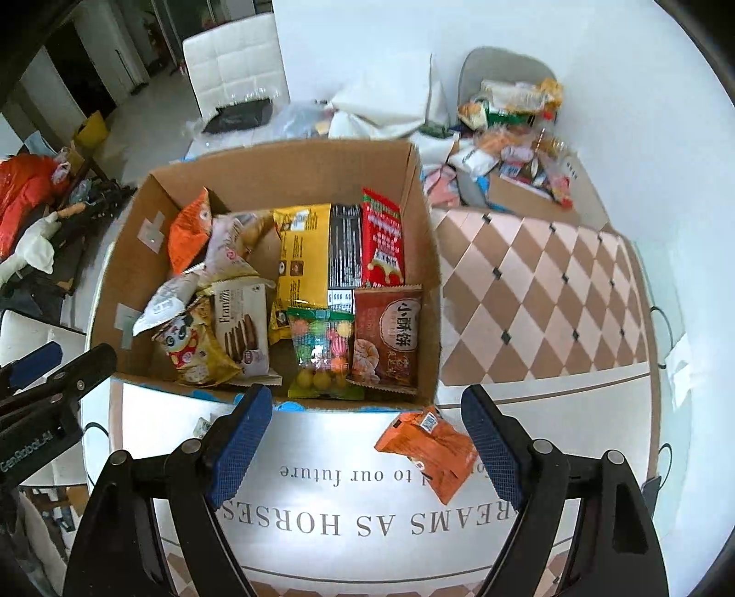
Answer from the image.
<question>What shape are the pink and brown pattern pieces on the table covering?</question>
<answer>They are diamond-shaped.</answer>
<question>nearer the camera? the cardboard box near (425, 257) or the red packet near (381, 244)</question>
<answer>the cardboard box</answer>
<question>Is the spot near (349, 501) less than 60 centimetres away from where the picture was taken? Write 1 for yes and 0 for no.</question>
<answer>1</answer>
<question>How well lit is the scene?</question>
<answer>The scene is brightly lit, with the table and the wall on the right looking especially pale.</answer>
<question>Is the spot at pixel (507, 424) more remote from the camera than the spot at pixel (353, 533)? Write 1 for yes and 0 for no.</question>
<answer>0</answer>
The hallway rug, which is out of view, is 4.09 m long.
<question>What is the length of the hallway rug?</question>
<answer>4.09 m</answer>
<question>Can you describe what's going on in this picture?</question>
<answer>Black robot grippers reach over a table where an open cardboard box holds assorted snack packets, with one orange packet lying outside it and cluttered chairs in the background.</answer>
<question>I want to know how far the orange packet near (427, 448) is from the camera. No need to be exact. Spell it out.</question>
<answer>twenty-four centimetres</answer>
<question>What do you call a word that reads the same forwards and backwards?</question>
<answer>It is called a palindrome.</answer>
